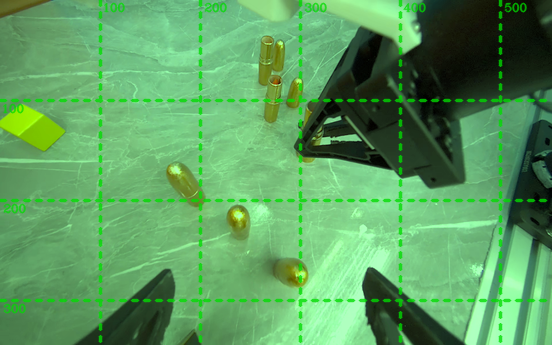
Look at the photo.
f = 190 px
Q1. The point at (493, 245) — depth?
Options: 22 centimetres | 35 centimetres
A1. 22 centimetres

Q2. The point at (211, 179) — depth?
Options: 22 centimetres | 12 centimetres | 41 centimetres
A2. 22 centimetres

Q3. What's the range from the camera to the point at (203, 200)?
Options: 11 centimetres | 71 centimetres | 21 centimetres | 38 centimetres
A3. 21 centimetres

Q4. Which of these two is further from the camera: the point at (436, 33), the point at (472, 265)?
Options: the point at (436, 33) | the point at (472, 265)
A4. the point at (472, 265)

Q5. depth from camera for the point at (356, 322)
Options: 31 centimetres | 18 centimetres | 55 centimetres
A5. 18 centimetres

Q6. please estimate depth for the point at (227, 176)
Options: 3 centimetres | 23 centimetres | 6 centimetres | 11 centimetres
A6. 23 centimetres

